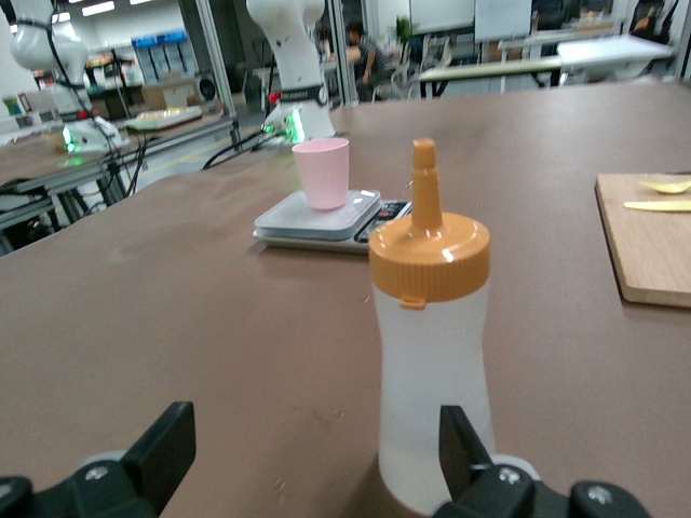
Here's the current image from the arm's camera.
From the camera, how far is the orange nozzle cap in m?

approximately 0.169 meters

